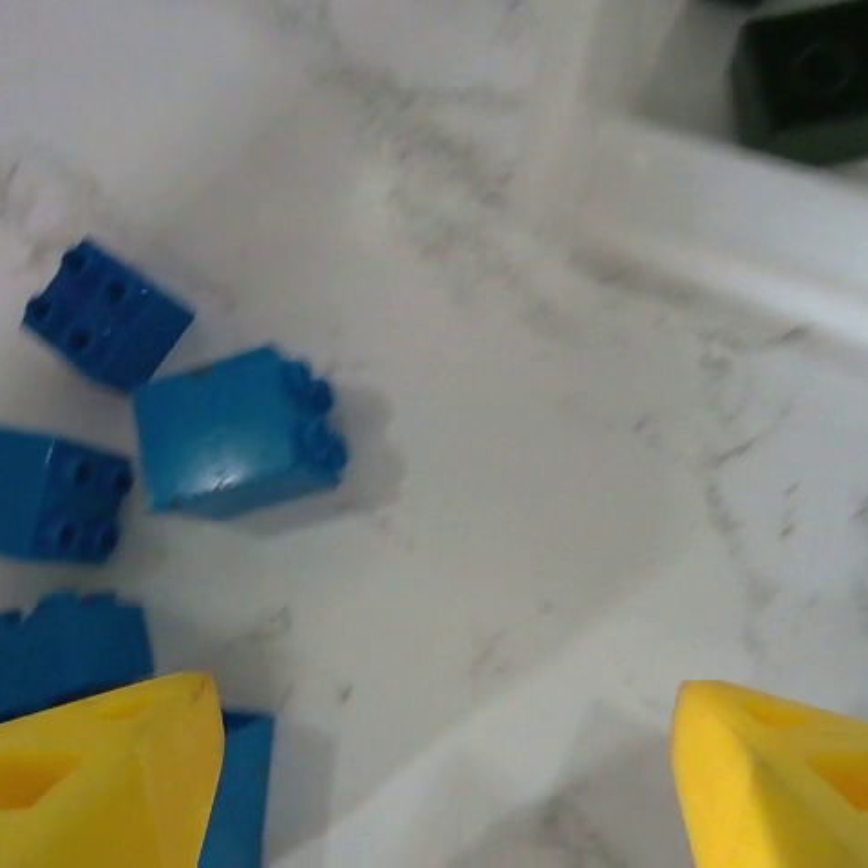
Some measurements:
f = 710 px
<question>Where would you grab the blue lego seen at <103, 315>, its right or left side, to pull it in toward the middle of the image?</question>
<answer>Right</answer>
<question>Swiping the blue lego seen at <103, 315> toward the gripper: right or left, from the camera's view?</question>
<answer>Right</answer>
